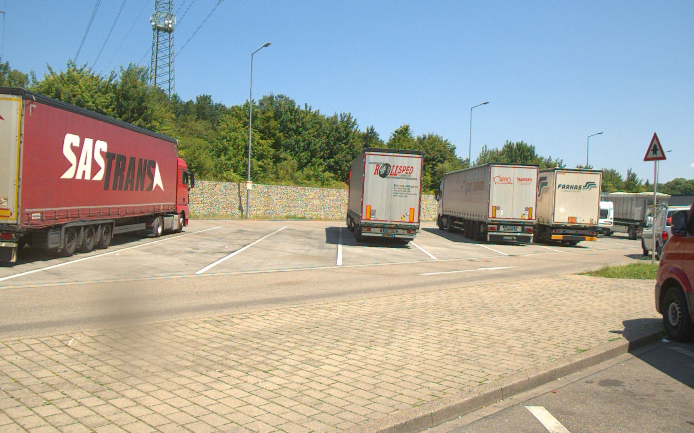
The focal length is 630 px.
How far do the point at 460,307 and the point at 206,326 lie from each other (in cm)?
397

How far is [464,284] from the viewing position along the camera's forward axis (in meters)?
13.1

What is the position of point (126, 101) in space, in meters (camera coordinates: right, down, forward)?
(-15.97, -7.91, 45.53)

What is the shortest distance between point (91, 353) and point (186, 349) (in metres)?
0.88

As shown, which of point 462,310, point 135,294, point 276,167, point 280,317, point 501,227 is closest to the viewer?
point 280,317

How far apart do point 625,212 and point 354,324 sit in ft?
148

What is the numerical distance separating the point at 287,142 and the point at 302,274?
41.5 meters

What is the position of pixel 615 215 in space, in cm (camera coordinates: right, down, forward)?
(2136, -10, 4969)

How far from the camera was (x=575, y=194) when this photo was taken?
3302 cm

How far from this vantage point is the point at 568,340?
7450mm

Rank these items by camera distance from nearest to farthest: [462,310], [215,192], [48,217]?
[462,310]
[48,217]
[215,192]

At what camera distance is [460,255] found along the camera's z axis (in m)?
24.1

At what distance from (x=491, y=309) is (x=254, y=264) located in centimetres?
984

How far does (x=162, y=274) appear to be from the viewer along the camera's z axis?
15.1 meters

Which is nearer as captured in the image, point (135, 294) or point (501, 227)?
point (135, 294)

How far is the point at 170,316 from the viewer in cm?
878

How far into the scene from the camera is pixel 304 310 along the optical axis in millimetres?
8717

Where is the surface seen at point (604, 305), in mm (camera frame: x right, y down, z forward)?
(4198, 1382, 10198)

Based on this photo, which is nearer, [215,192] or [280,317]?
[280,317]

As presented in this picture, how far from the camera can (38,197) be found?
15567mm

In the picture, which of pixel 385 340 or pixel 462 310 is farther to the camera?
pixel 462 310

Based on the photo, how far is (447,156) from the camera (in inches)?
2803

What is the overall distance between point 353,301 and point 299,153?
4747cm
